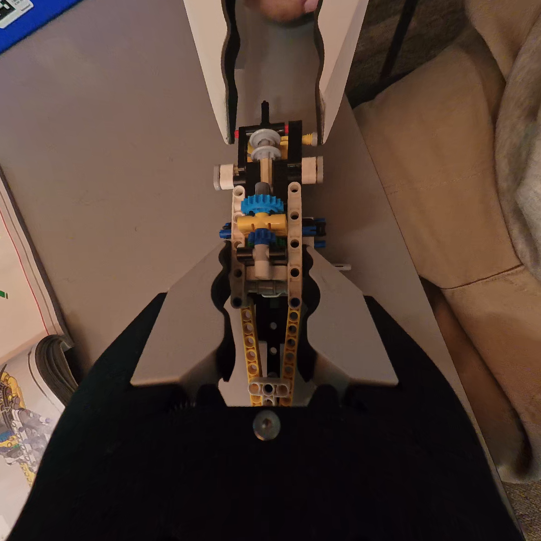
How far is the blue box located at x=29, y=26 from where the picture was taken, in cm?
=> 21.9 centimeters.
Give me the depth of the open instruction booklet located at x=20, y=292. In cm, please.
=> 20.1 centimeters.
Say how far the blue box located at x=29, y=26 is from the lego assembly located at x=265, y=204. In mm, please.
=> 326 millimeters.
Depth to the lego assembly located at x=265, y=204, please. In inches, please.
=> 4.3 inches.
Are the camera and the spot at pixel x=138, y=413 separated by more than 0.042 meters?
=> Yes.
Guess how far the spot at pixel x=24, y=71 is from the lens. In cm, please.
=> 22.4 centimeters.
